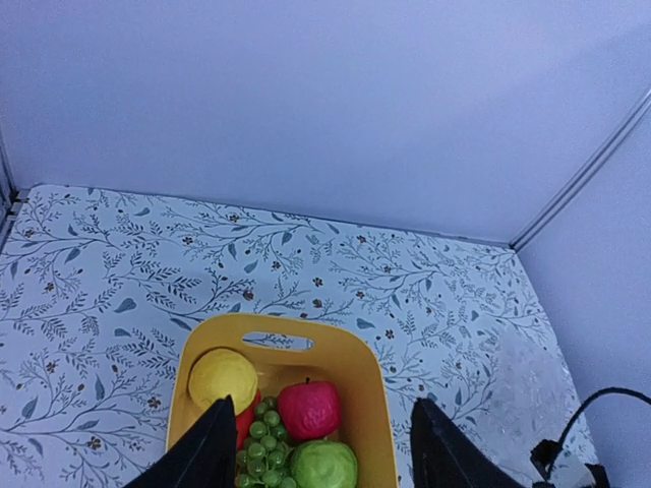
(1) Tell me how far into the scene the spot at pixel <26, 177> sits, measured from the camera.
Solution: 43.3 cm
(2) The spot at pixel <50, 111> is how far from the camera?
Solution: 36.8 cm
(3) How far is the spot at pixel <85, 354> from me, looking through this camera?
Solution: 34.0 cm
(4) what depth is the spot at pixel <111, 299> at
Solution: 39.8 cm
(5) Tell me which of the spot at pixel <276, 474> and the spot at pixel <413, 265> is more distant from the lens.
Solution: the spot at pixel <413, 265>
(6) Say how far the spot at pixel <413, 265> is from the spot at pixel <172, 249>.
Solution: 43.5 cm
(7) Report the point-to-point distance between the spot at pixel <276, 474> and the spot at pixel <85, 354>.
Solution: 26.5 cm
